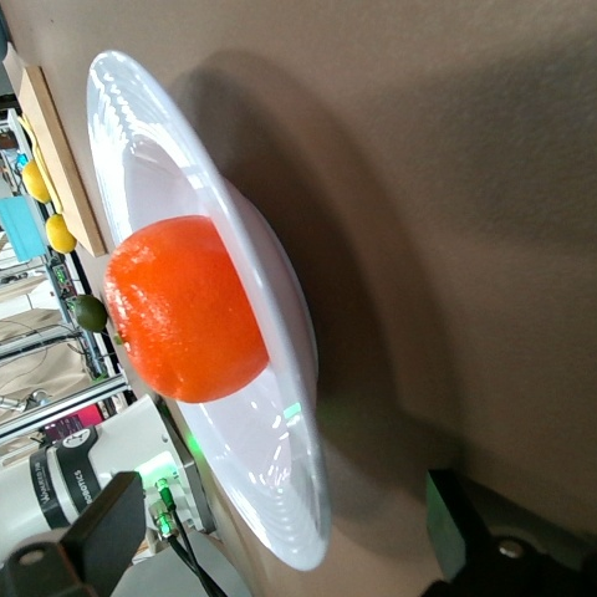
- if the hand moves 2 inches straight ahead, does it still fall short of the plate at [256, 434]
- yes
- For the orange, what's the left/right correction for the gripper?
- 1.5 inches left, approximately.
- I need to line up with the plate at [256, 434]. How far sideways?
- That's 0.7 inches left.
